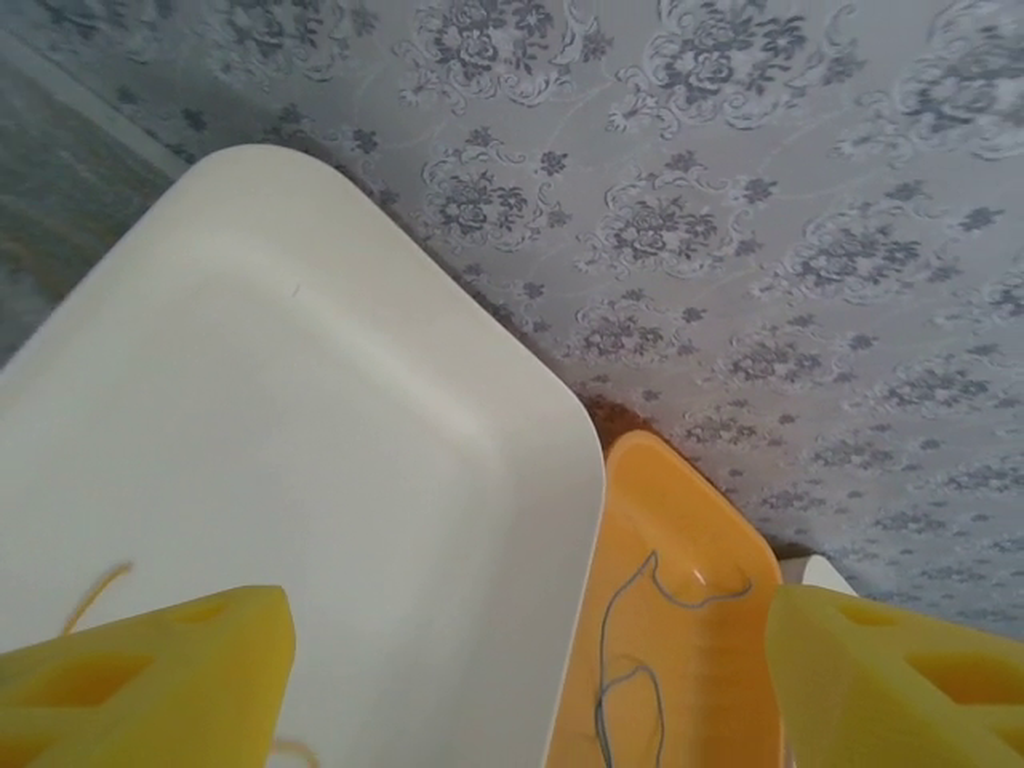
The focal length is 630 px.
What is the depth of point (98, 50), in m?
0.274
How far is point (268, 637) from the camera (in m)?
0.087
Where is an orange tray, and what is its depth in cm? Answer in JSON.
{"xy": [666, 679], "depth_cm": 47.2}
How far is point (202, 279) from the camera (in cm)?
29.1
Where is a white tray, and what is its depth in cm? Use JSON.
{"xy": [268, 399], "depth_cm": 30.4}
